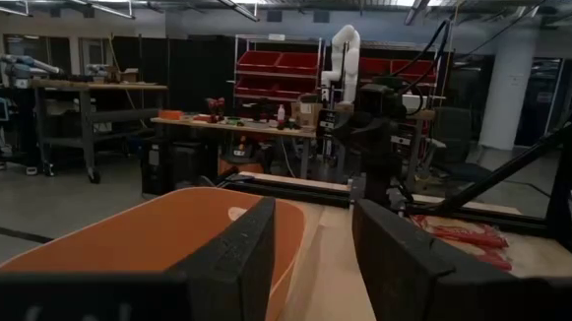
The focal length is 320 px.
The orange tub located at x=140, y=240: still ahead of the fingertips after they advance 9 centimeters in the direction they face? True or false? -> True
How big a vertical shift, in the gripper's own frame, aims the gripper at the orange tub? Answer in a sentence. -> Go 15.9 centimeters down.
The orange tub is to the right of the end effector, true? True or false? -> False
